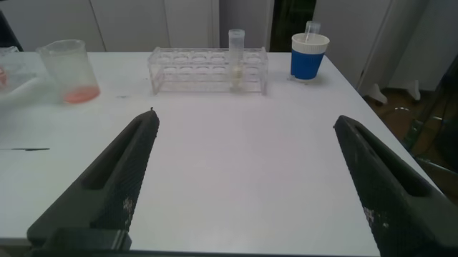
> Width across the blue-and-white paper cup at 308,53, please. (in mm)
62
